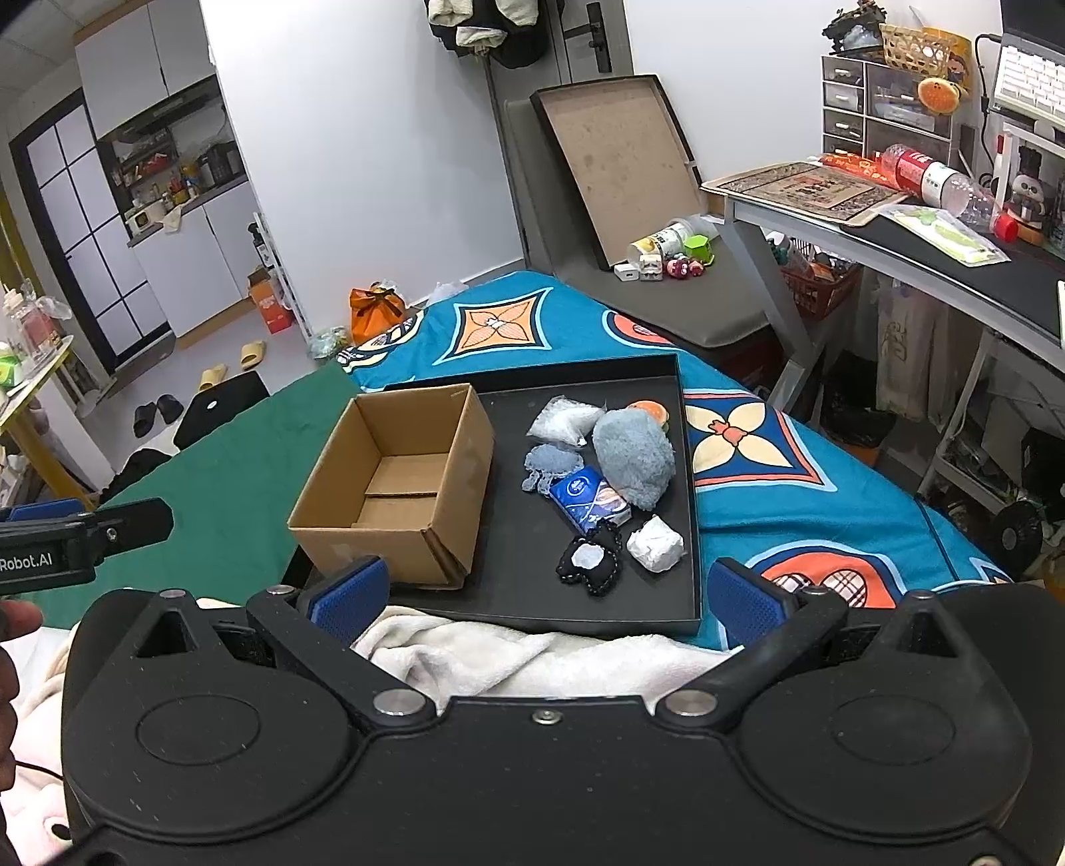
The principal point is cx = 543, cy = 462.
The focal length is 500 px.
Relative to the camera, where is the fluffy light-blue plush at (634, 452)? Axes are x forward, y left, z up; units are inches.
[17.7, -3.1, -0.5]

